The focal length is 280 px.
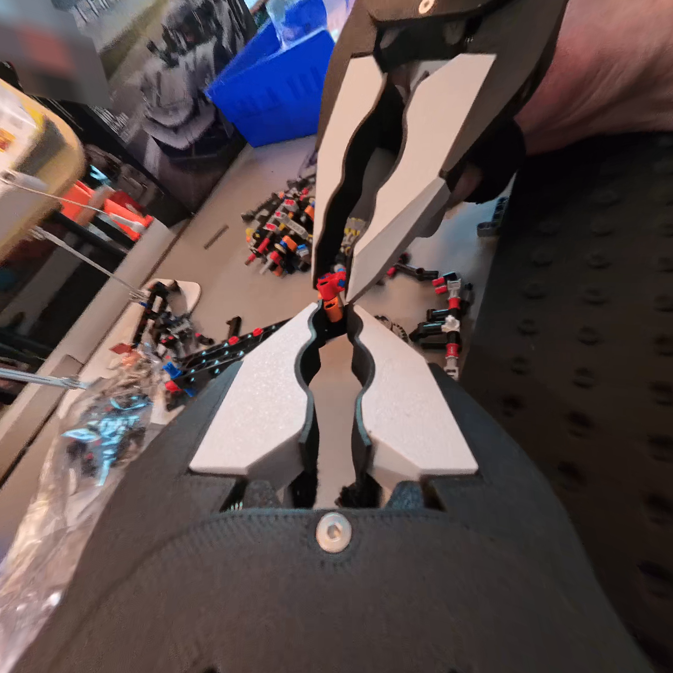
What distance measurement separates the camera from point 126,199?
3.175m

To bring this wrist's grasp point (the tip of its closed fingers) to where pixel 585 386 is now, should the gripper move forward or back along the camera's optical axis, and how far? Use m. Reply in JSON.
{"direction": "back", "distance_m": 0.029}

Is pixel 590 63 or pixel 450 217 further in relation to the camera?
pixel 450 217

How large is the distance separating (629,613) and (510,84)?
0.580 feet

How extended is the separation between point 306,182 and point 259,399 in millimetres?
358

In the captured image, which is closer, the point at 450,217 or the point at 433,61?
the point at 433,61

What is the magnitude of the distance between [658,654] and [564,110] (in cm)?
21.2

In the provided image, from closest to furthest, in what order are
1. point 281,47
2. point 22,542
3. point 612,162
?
point 612,162, point 22,542, point 281,47

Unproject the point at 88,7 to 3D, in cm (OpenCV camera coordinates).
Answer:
(-32.0, -42.4, 36.4)

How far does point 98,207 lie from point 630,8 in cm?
189.7

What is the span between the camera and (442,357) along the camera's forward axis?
18.0cm

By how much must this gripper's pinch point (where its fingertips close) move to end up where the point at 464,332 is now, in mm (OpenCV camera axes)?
(82, 13, 29)

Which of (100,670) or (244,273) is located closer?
(100,670)

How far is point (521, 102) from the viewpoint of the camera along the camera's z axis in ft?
0.328

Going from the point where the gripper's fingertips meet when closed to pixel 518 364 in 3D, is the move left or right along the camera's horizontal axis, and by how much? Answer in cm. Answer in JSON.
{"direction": "right", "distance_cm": 9.0}

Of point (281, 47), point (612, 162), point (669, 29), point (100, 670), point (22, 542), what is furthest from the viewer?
point (281, 47)

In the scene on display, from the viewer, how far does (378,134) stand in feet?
0.434

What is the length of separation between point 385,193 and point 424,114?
0.102 feet

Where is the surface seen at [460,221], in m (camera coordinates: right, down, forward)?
(0.099, -0.093, 0.226)

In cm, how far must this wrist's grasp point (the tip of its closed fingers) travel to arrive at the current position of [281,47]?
62.1

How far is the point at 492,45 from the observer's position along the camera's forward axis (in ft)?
0.321

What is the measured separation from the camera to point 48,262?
1003mm

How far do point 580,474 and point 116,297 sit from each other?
0.638 m

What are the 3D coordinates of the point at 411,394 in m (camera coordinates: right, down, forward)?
(0.022, 0.017, 0.082)

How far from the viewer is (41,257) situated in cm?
98.7

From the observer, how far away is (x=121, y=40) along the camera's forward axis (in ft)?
1.295

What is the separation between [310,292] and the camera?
0.880 feet
